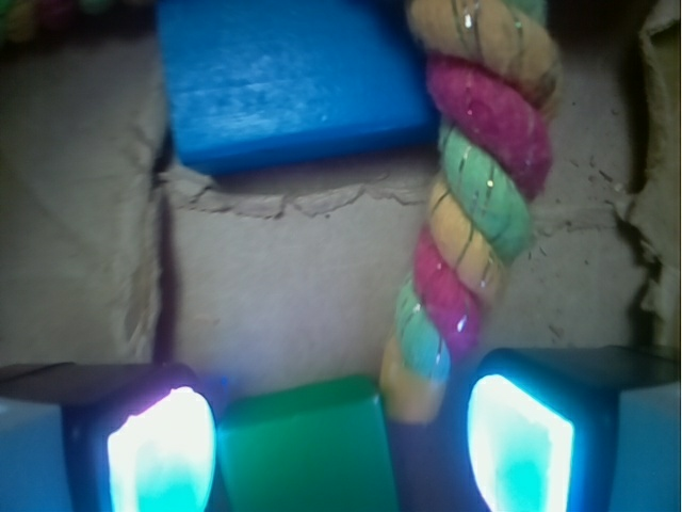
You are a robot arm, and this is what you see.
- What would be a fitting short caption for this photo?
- Gripper above blocks and colourful rope
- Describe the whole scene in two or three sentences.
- A blue block, a green block and a twisted rope in pink, mint green and tan with shiny threads lie on worn, torn cardboard. Two dark gripper fingers with brightly glowing inner faces reach in from the bottom corners, with the green block between them. More of the same kind of colourful rope shows at the top left.
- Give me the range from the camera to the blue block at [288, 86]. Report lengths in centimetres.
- That's 5.4 cm.
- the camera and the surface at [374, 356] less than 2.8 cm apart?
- Nope.
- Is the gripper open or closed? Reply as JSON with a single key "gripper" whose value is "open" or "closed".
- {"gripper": "open"}
